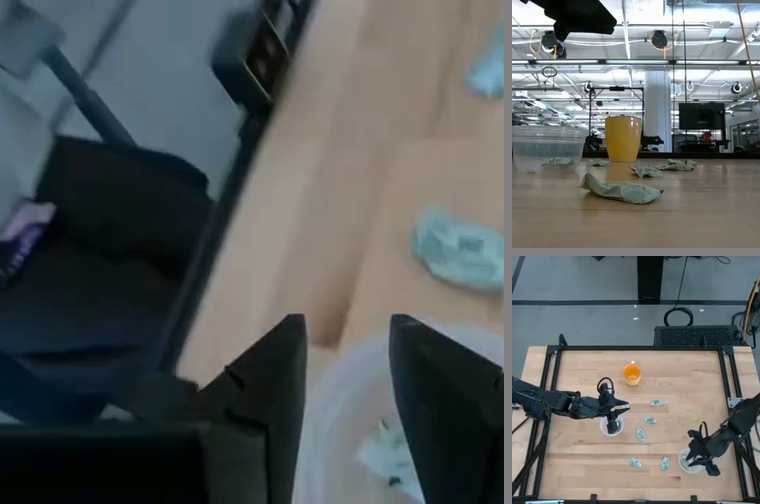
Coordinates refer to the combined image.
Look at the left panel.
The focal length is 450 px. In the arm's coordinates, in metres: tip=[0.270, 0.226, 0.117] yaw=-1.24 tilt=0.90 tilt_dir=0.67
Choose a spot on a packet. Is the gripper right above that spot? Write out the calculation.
Packet: pixel (391, 455)
Spot straight below the gripper: (426, 403)
Gap right in the picture: about -0.018 m
Gap up in the picture: about -0.021 m
Picture right, in the arm's axes = (cos(yaw), sin(yaw)) = (cos(-1.24), sin(-1.24)) = (0.325, -0.946)
Picture up, in the arm's axes = (-sin(yaw), cos(yaw)) = (0.946, 0.325)
Move = gap right * picture right + gap up * picture up = -0.018 * (0.325, -0.946) + (-0.021) * (0.946, 0.325) = (-0.026, 0.010) m
Target = tip + move = (0.270, 0.226) + (-0.026, 0.010) = (0.244, 0.236) m
Distance to move = sqrt((-0.026)^2 + 0.010^2) = 0.028 m
Lined up (within 0.02 m)? 0.028 >= 0.02, so no
